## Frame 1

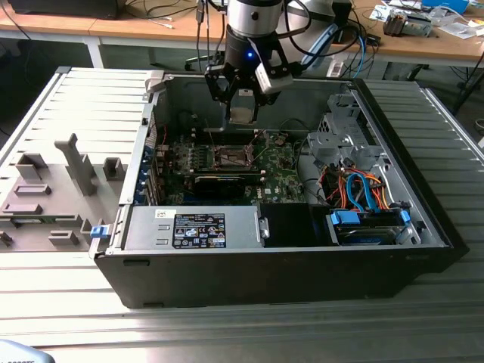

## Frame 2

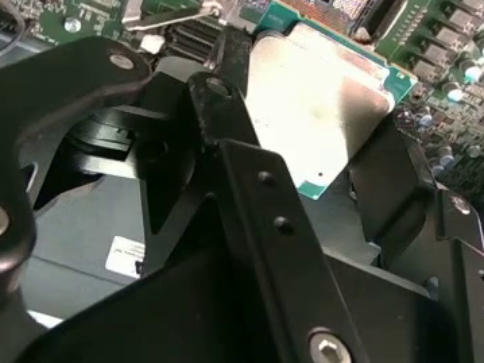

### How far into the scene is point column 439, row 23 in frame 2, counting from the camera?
About 24.8 centimeters

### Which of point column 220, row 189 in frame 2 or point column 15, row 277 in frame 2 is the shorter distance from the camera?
Point column 15, row 277 in frame 2

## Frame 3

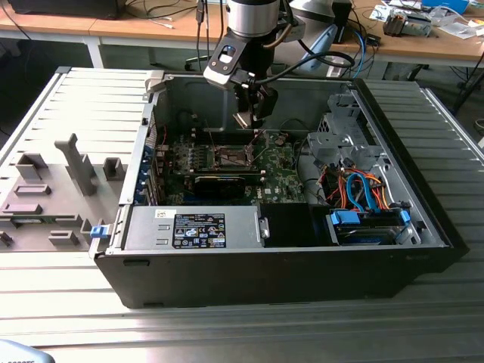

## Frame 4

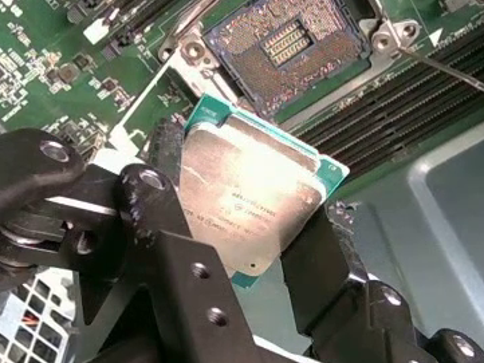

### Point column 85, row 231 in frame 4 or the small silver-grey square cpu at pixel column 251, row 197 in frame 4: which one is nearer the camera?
Point column 85, row 231 in frame 4

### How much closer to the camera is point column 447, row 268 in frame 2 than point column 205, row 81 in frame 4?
14.7 centimeters

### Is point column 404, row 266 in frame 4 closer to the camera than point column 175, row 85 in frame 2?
No

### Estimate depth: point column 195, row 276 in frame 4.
About 8.7 centimeters

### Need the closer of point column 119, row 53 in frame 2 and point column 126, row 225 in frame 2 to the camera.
Point column 119, row 53 in frame 2

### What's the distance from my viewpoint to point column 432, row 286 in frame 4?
About 22.1 centimeters

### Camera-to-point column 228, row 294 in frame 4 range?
About 8.7 centimeters

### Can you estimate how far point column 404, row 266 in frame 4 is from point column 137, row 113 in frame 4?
About 14.5 centimeters

